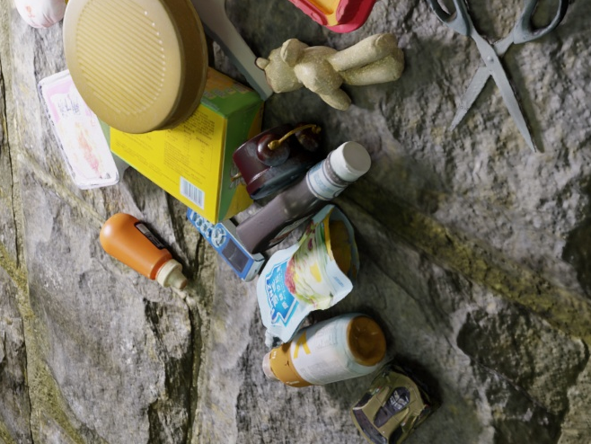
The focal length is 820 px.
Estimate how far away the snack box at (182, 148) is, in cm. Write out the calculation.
Edge pixels: (111, 128), (235, 215)
Actual size across the line of sight ~ 18.6 cm
Size in the image = sqrt((235 - 111)**2 + (215 - 128)**2) = 151 px
Distance from the camera = focal length * actual size / size in the image = 820 * 18.6 / 151 = 101.0 cm
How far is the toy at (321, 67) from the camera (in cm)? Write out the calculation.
Edge pixels: (256, 65), (403, 57)
Actual size across the line of sight ~ 14.4 cm
Size in the image = sqrt((403 - 256)**2 + (65 - 57)**2) = 147 px
Distance from the camera = focal length * actual size / size in the image = 820 * 14.4 / 147 = 80.3 cm
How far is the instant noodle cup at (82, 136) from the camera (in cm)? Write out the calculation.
Edge pixels: (48, 75), (107, 186)
Actual size across the line of sight ~ 18.0 cm
Size in the image = sqrt((107 - 48)**2 + (186 - 75)**2) = 126 px
Distance from the camera = focal length * actual size / size in the image = 820 * 18.0 / 126 = 117.1 cm
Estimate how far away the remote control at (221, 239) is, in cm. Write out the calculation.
Edge pixels: (187, 207), (253, 278)
Actual size across the line of sight ~ 12.5 cm
Size in the image = sqrt((253 - 187)**2 + (278 - 207)**2) = 97 px
Distance from the camera = focal length * actual size / size in the image = 820 * 12.5 / 97 = 105.7 cm
